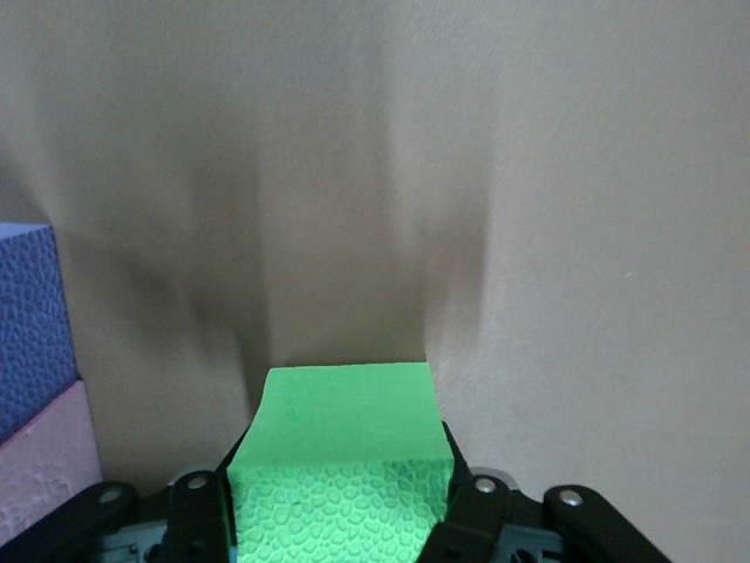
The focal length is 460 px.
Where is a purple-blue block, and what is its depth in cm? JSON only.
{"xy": [38, 364], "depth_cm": 14.9}
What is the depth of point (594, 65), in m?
0.14
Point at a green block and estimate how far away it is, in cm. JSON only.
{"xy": [340, 472], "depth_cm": 11.4}
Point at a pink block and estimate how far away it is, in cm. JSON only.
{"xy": [50, 458], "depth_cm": 15.5}
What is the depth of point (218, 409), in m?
0.18
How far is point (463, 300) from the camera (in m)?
0.17
